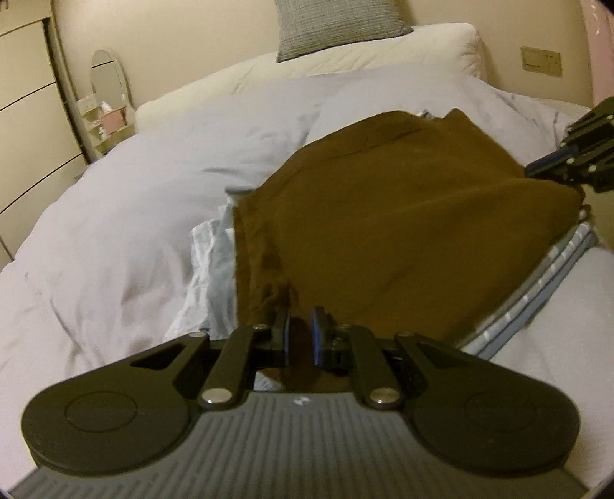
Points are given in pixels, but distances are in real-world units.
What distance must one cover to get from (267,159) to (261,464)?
0.379 m

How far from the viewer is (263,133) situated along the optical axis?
17.91 inches

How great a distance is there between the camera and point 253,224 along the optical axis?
219 mm

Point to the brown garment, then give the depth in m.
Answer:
[403,230], 0.161 m

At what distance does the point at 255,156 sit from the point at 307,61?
1.868 feet

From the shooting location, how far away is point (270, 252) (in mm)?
190

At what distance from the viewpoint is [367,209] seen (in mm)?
183

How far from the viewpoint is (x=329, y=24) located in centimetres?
65.2

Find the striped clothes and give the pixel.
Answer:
[537, 284]

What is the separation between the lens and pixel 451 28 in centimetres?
55.4

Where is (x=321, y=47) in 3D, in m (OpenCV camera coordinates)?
(0.044, -0.615, 0.707)

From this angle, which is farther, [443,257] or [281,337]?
[443,257]

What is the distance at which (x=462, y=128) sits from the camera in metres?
0.234

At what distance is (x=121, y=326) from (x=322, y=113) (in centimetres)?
44.4

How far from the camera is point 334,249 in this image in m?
0.174

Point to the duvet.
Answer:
(153, 200)

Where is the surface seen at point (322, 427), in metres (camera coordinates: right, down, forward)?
(0.003, 0.037, 0.051)

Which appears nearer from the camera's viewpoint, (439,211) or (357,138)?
(439,211)

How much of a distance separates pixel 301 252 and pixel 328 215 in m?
0.033

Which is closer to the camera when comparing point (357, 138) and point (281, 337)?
point (281, 337)
